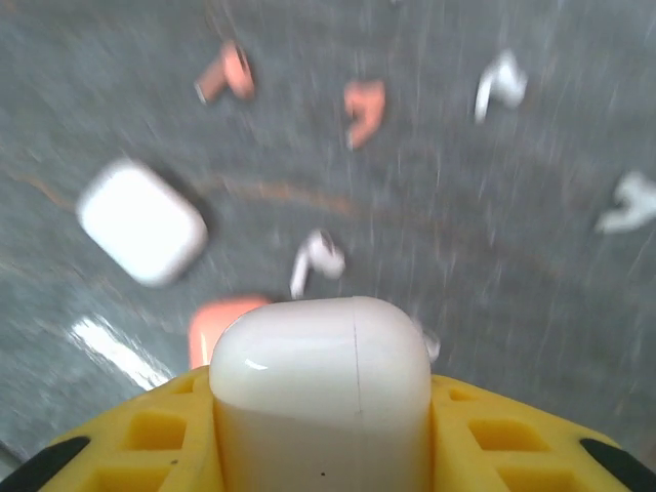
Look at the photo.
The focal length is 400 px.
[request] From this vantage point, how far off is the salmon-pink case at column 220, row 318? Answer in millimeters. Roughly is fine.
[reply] approximately 186 mm
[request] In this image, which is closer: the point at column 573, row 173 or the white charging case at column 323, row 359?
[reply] the white charging case at column 323, row 359
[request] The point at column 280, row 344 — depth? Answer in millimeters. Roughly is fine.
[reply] approximately 74 mm
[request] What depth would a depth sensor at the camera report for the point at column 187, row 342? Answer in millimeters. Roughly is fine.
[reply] approximately 202 mm
